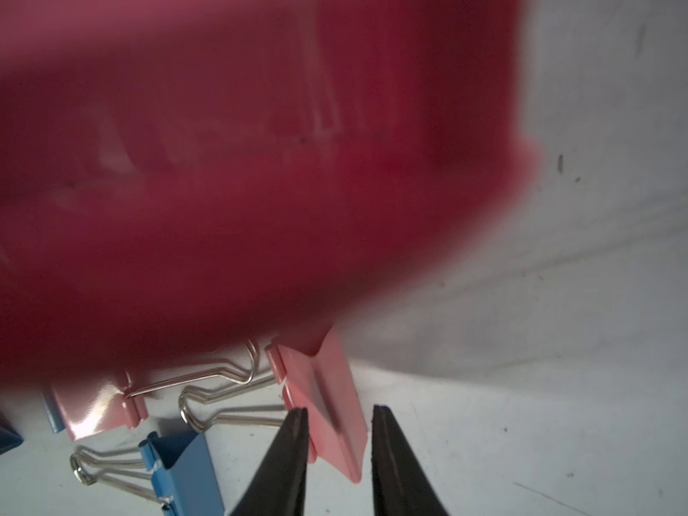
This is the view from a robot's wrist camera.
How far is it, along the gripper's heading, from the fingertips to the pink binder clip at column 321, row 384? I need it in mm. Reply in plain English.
The pink binder clip at column 321, row 384 is 12 mm ahead.

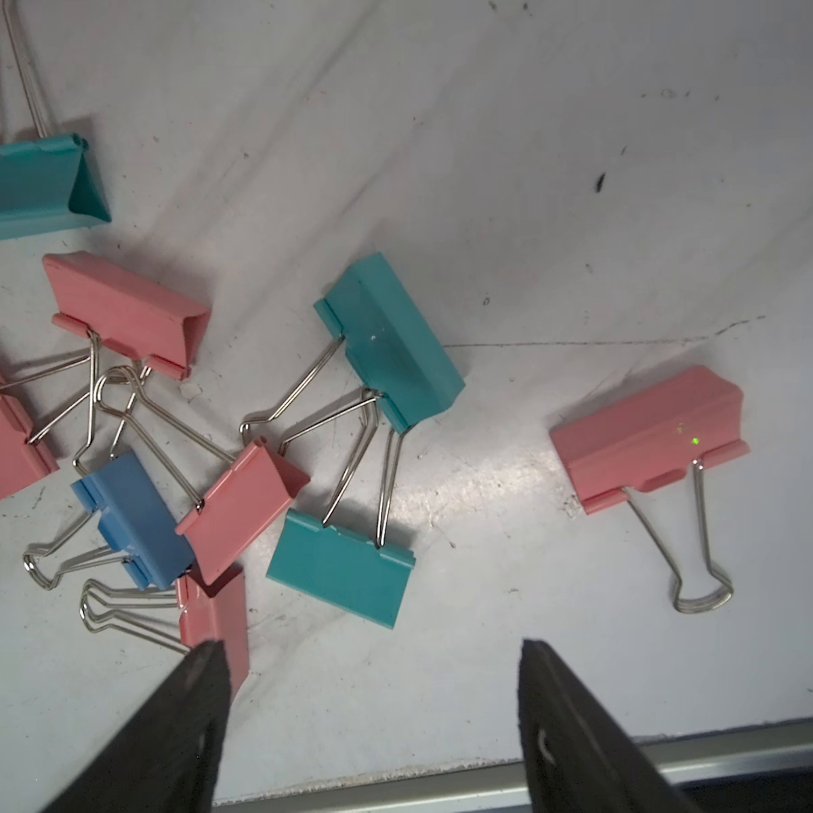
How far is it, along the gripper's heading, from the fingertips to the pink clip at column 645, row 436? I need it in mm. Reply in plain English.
The pink clip at column 645, row 436 is 57 mm ahead.

